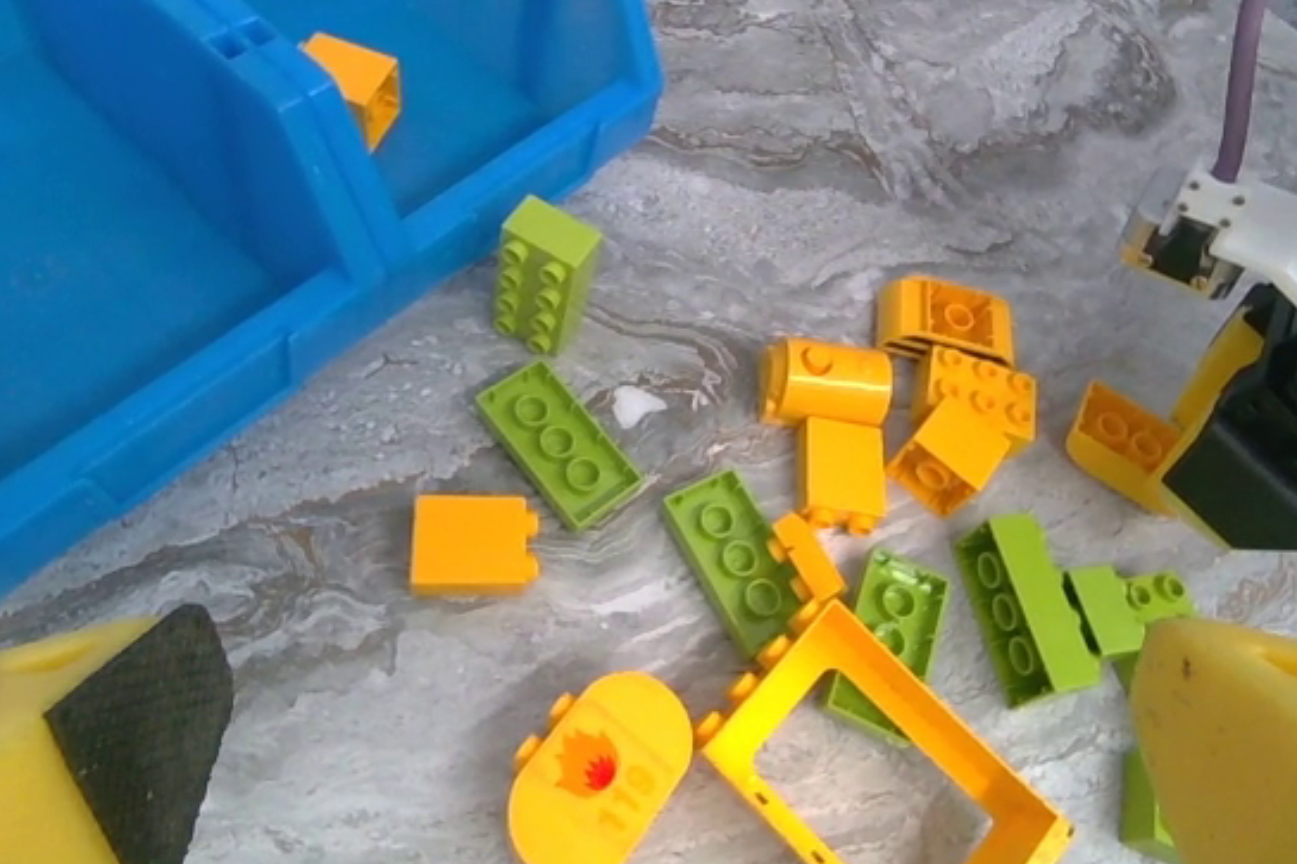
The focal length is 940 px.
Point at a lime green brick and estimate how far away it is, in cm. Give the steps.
Pixel: (1034, 634)
Edge pixels: (990, 519), (1056, 690)
Size in the image = sqrt((1056 - 990)^2 + (690 - 519)^2) = 183 px
Real size ≈ 6.1 cm
Depth = focal length * real size / size in the image = 940 * 6.1 / 183 = 31.3 cm
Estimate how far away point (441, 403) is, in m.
0.363
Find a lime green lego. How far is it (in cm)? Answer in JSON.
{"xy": [546, 258], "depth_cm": 33.6}
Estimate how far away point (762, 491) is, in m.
0.369
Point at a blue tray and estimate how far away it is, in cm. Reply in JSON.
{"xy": [146, 222], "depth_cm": 37.4}
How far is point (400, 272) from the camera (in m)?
0.332
